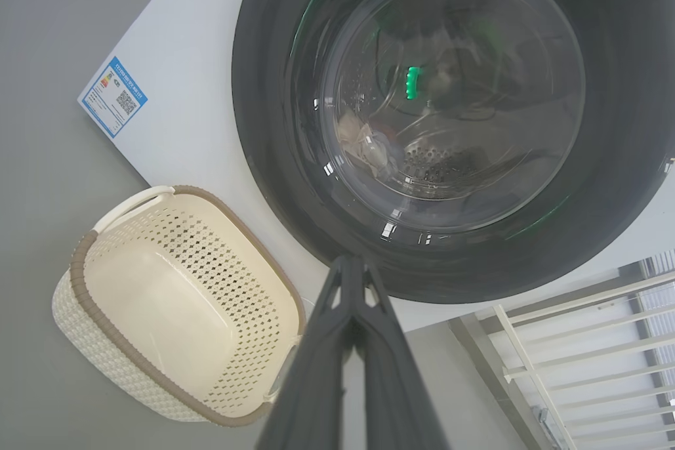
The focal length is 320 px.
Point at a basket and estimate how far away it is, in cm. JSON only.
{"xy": [180, 311], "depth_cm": 50.5}
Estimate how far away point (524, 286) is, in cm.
41.4
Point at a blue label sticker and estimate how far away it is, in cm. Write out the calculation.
Position in the image: (115, 98)
Edge pixels: (95, 81), (133, 115)
Size in the image = sqrt((133 - 95)**2 + (115 - 81)**2) = 51 px
Actual size ~ 7.2 cm
Distance = focal length * actual size / size in the image = 320 * 7.2 / 51 = 45.2 cm
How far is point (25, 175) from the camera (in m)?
0.394
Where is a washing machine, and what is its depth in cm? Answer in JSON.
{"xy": [450, 127], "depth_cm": 39.5}
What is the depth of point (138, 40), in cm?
40.2
